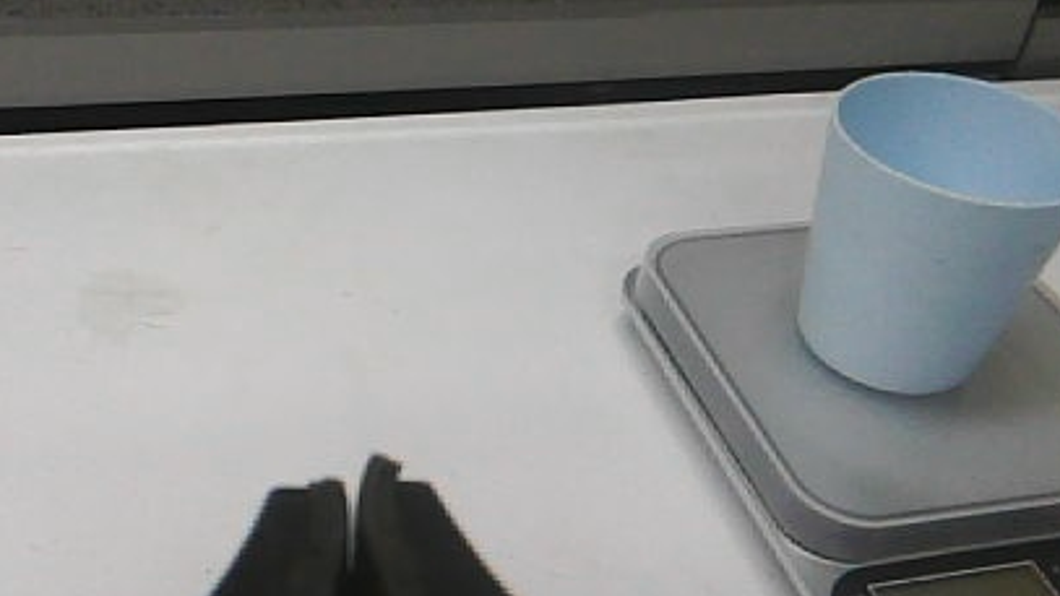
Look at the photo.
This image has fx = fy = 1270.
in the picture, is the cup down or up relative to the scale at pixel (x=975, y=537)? up
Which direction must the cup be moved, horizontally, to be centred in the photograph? left
